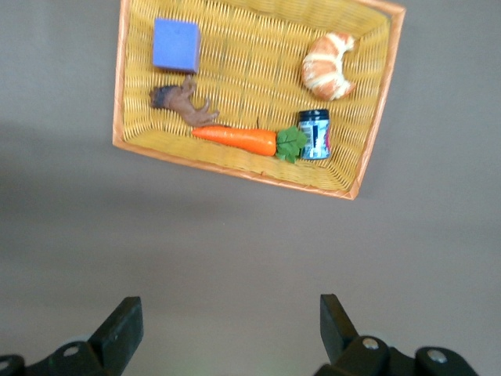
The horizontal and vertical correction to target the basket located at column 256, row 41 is 0.8 inches right and 10.2 inches up.
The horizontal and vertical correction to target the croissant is 4.9 inches right and 7.6 inches up.
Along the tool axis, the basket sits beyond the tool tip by 14.0 inches.
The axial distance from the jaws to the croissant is 12.6 inches.
